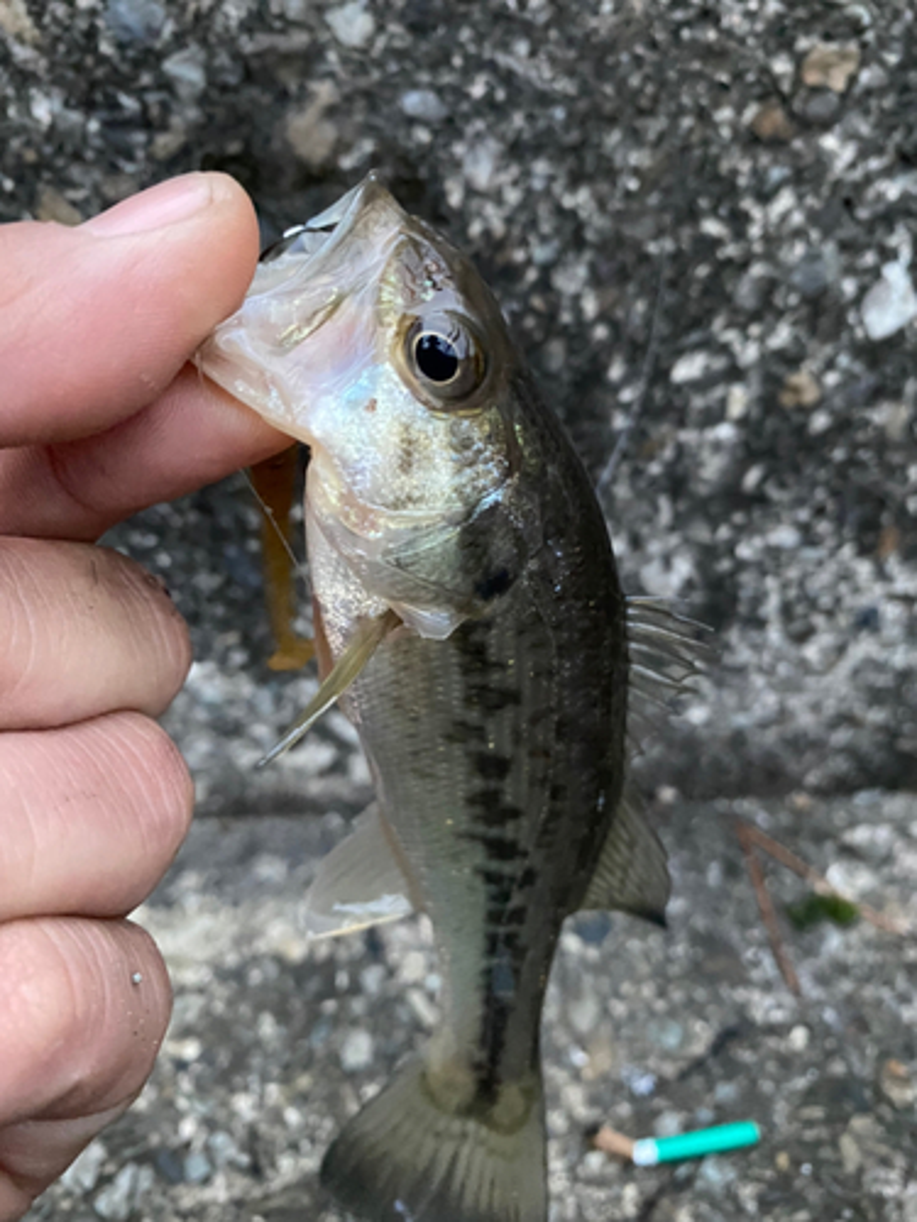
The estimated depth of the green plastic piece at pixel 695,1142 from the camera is 27.3 centimeters.
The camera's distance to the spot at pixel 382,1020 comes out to 28.7 centimeters.
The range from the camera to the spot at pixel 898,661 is 30.5 centimeters.
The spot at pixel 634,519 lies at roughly 27.8 centimeters from the camera.
